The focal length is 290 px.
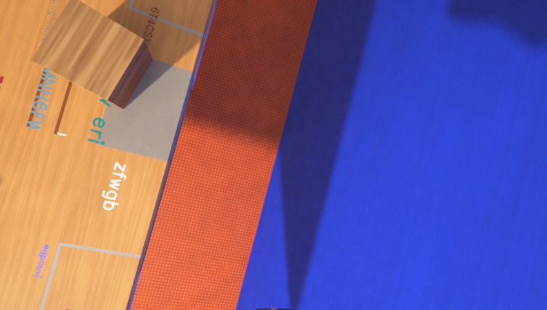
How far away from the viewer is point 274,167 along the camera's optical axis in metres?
1.021

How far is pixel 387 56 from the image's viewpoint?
0.532 m

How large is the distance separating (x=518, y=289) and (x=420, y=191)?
0.481ft

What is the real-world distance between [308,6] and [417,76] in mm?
749

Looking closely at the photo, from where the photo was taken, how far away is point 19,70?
0.191 meters

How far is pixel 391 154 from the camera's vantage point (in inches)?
17.73

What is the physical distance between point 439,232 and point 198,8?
336 mm

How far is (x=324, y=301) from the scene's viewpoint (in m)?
0.515

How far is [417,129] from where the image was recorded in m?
0.412

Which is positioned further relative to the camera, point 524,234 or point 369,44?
point 369,44

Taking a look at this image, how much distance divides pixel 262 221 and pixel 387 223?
613 millimetres

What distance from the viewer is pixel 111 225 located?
0.685 ft

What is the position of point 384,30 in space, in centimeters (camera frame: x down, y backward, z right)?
(-24.2, -56.7, 21.5)

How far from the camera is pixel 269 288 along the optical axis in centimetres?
77.0

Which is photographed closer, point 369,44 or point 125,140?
point 125,140

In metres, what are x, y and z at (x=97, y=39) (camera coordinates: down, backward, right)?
(-0.065, -0.166, -0.100)

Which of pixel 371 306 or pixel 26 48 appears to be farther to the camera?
pixel 371 306
